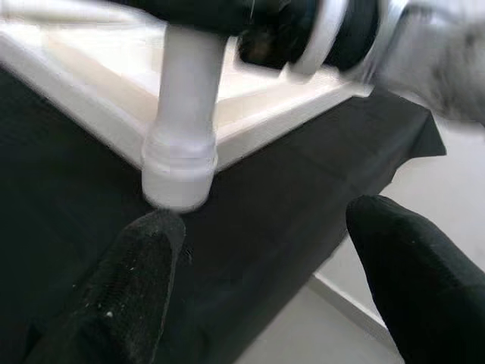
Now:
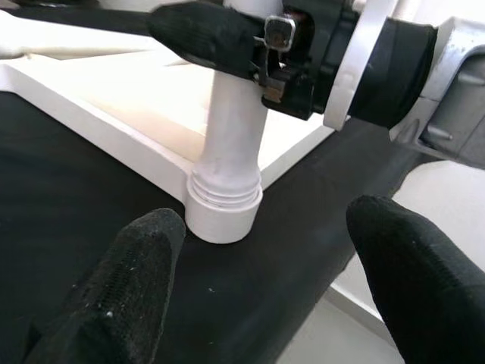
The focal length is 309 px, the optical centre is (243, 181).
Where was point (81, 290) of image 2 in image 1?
on the gripper
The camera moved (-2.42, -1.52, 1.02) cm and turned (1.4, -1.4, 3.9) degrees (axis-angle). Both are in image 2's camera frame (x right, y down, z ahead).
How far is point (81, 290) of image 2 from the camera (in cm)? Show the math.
Same point in image 1: it moves with the camera, so can't triangulate
Estimated depth ~ 6.1 cm
